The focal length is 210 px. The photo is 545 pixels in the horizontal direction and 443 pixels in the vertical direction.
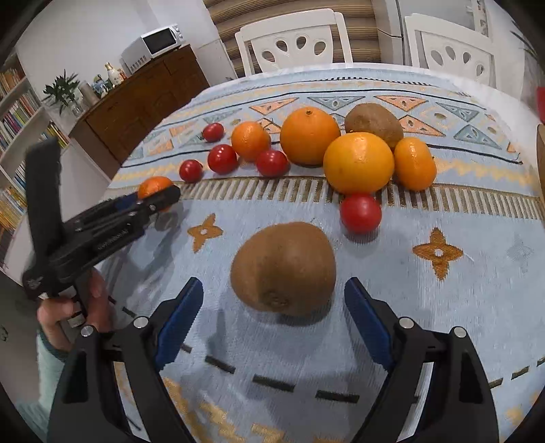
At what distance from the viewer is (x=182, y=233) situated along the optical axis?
0.20 m

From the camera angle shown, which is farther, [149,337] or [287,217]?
[287,217]

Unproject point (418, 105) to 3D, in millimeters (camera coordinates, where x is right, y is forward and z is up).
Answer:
(202, 204, 167)

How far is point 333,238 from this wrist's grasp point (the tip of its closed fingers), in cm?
5.6

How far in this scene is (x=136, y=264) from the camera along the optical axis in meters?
0.20

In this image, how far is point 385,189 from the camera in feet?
0.53

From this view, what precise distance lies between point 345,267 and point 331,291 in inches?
1.28

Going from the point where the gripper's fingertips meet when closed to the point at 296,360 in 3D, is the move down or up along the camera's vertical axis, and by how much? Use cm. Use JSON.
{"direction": "down", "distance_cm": 4.8}

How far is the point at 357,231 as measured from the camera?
0.452ft

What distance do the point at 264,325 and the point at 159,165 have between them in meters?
0.30

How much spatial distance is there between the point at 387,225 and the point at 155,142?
0.44m

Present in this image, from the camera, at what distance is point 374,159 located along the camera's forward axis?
0.13 meters

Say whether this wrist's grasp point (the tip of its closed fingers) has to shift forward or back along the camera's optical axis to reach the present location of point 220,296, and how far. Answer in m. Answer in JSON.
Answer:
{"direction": "forward", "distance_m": 0.022}

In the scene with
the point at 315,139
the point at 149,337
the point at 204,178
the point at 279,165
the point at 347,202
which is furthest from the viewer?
the point at 204,178

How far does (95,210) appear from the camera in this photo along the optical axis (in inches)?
6.34

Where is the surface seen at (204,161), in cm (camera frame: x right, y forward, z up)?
(-9.1, 26.2, 8.4)

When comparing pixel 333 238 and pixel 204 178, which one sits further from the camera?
pixel 204 178

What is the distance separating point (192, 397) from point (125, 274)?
0.16m

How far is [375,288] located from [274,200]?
0.11 meters

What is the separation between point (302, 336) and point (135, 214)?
0.472 ft

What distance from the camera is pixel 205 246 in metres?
0.18

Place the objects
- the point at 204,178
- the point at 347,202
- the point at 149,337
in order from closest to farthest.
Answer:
the point at 149,337, the point at 347,202, the point at 204,178

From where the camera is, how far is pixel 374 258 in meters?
0.13

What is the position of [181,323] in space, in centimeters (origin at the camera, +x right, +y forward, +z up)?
(-4.2, 8.2, -4.5)

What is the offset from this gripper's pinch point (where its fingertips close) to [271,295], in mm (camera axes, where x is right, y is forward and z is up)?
(-2, -28, 1)

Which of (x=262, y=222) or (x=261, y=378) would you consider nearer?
(x=261, y=378)

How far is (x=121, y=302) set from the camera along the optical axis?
17.4 cm
